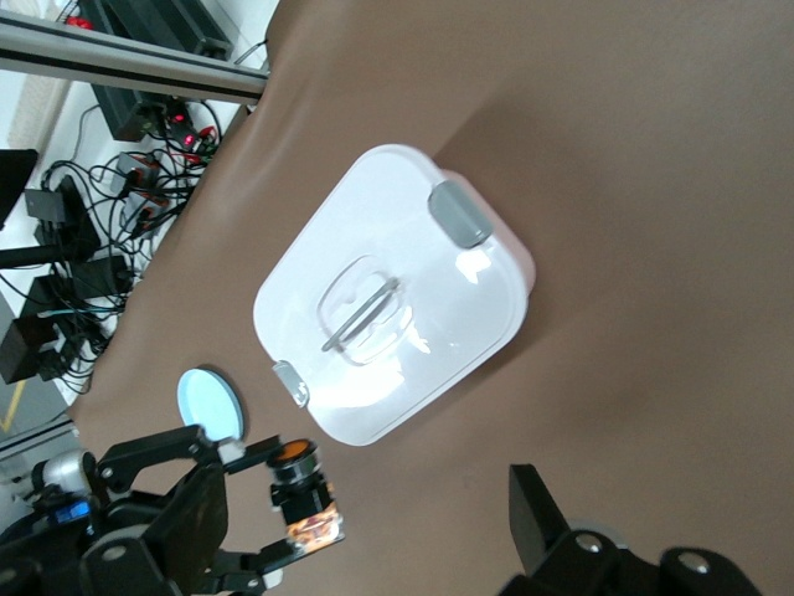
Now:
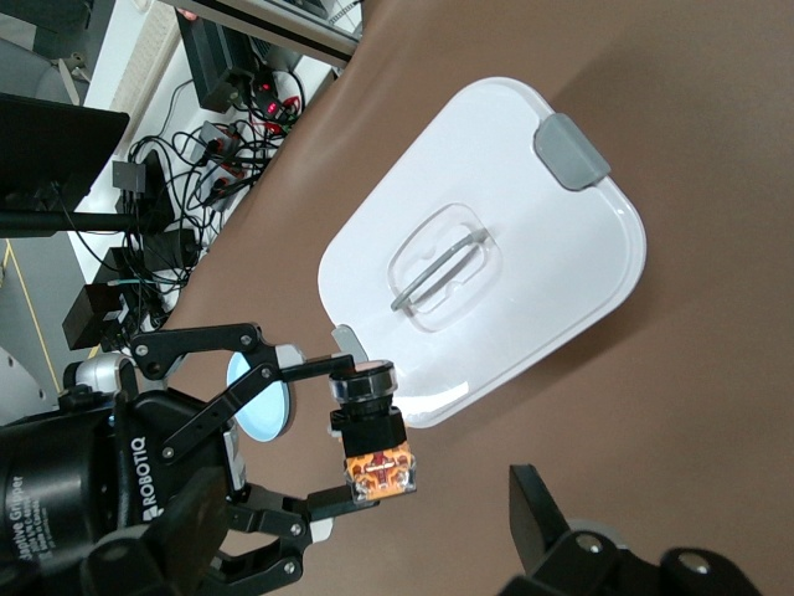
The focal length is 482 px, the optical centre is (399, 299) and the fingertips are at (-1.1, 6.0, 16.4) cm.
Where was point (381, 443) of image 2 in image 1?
[312, 510]
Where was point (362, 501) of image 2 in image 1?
[302, 553]
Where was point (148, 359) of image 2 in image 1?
[114, 478]
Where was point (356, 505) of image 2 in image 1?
[298, 556]
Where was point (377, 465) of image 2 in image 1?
[311, 525]
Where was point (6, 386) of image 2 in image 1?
out of view
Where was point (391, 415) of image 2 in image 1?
[318, 486]
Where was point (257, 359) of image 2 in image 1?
[204, 460]
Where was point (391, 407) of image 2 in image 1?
[318, 478]
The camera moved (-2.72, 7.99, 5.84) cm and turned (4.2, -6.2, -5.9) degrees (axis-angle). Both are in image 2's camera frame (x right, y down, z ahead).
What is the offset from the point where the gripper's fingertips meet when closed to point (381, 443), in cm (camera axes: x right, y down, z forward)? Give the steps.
Match in image 1: (312, 510)
Lens distortion: small
Without the rotation = (312, 510) rotated by (-4.2, 6.2, 5.9) degrees = (340, 542)
Shift in y = 542 - 443 = 99 px
Pixels from centre = 542 - 299 = 243 px
Depth = (focal length * move down - pixels from centre * move ahead) / shift = (482 * 7.99 - 243 * 5.84) / 99 = (3851.18 - 1419.12) / 99 = 2432.06 / 99 = 24.6 cm
Right of the camera = (x - centre x) * depth / focal length = (381 - 399) * 24.6 / 482 = -0.9 cm
Down from the camera = (y - centre y) * depth / focal length = (443 - 299) * 24.6 / 482 = 7.3 cm
From the fingertips = (right, down, depth) - fingertips = (-0.9, 7.3, 24.6) - (-1.1, 6.0, 16.4) = (0.2, 1.3, 8.2) cm
Would the fingertips close on that exact spot? no
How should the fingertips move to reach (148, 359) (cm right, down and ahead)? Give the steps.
Match in image 1: (114, 478)
Lens distortion: small
Without the rotation = (114, 478) rotated by (-4.2, 6.2, 5.9) degrees = (156, 480)
Shift in y = 480 - 359 = 121 px
Pixels from centre = 480 - 299 = 181 px
Depth = (focal length * move down - pixels from centre * move ahead) / shift = (482 * 7.99 - 181 * 5.84) / 121 = (3851.18 - 1057.04) / 121 = 2794.14 / 121 = 23.1 cm
Right of the camera ~ -12.2 cm
Down from the camera ~ 2.9 cm
From the fingertips = (right, down, depth) - fingertips = (-12.2, 2.9, 23.1) - (-1.1, 6.0, 16.4) = (-11.1, -3.1, 6.7) cm
Would the fingertips close on that exact spot? no
